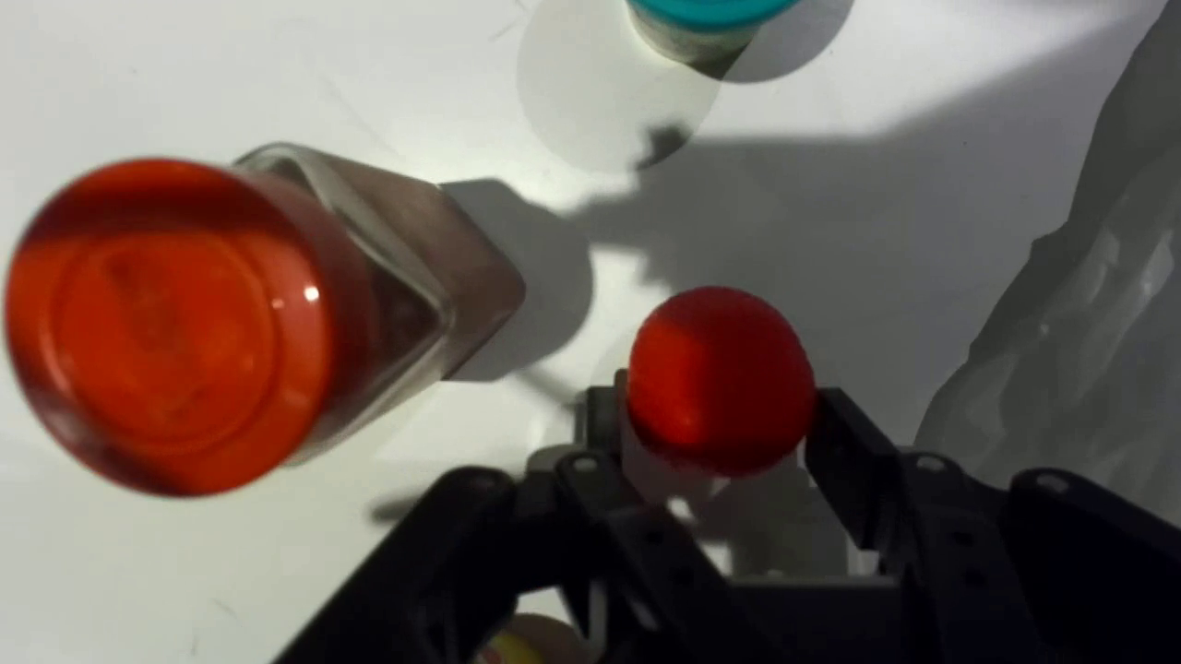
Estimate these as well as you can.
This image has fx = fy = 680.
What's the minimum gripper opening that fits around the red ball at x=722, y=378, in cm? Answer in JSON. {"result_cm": 4.1}
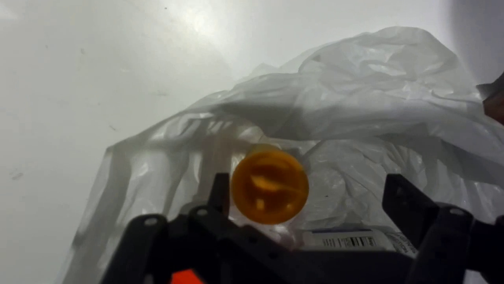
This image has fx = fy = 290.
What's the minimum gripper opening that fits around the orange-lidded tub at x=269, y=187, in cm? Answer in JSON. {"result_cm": 5.1}
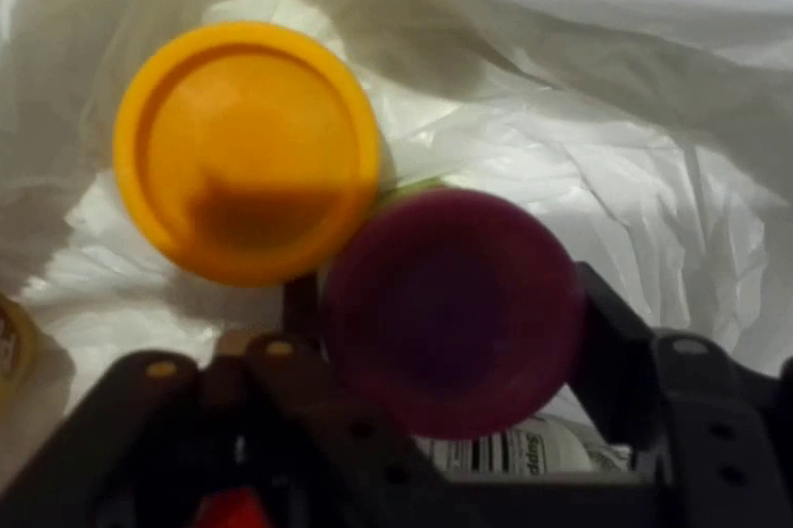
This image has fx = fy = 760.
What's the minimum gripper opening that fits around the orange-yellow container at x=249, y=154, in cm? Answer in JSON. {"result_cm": 5.0}
